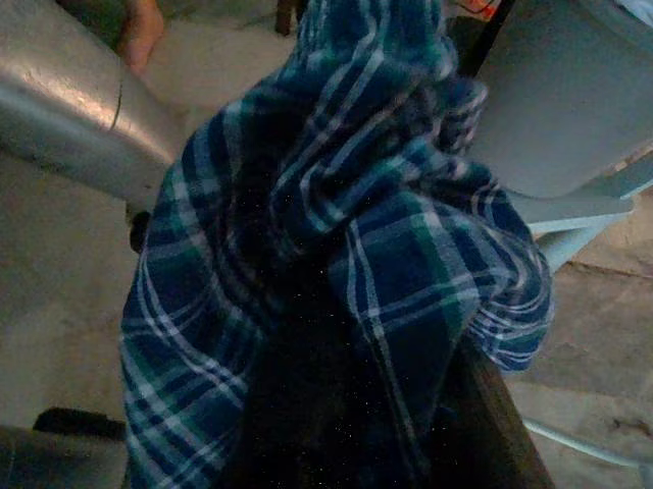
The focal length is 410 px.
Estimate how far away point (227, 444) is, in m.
0.083
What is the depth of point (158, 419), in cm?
8.4
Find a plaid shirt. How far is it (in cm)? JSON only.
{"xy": [332, 175], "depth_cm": 7.1}
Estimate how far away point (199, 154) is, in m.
0.078
